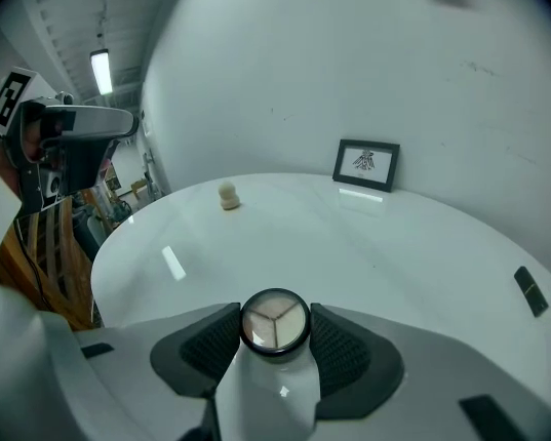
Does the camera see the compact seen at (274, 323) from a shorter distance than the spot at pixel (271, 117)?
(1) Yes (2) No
(1)
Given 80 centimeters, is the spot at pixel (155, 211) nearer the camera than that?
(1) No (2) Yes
(2)
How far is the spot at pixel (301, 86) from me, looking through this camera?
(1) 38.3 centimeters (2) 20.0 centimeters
(1)
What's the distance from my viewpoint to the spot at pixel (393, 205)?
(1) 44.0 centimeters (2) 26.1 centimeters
(2)
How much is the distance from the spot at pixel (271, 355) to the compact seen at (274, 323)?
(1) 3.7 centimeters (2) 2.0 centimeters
(2)
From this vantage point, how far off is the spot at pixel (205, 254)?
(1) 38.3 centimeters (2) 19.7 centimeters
(2)
